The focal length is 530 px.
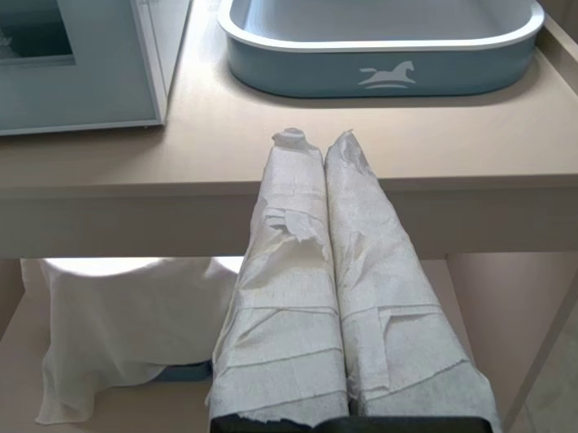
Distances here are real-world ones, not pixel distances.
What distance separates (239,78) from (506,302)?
472 millimetres

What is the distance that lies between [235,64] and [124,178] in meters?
0.186

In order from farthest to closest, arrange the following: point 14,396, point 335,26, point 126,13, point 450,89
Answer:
point 14,396, point 335,26, point 450,89, point 126,13

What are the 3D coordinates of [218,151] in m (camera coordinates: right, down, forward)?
(-0.065, -0.060, 0.480)

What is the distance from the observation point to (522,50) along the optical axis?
20.73 inches

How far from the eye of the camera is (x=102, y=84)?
0.459 meters

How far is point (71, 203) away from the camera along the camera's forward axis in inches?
18.29

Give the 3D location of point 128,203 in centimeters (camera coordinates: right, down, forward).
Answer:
(-14.3, -1.2, 46.4)

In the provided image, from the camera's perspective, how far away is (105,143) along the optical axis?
494 millimetres

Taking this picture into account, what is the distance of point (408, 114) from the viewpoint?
1.693 feet

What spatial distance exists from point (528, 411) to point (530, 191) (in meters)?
0.954

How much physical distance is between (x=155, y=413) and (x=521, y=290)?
1.848 feet

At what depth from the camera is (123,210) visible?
1.546 ft

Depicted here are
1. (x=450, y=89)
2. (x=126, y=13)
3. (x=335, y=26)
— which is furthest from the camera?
(x=335, y=26)

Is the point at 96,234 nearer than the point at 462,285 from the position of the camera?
Yes

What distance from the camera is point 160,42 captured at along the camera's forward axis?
1.618 feet

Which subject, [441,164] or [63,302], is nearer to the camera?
[441,164]

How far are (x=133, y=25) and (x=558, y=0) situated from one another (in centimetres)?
94.9

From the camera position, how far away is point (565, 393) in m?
1.254

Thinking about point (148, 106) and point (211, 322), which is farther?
point (211, 322)

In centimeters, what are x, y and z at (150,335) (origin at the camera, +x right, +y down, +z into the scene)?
(-20.2, 17.3, 77.1)

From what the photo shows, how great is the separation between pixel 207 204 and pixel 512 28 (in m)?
0.403

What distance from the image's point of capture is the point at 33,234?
494mm
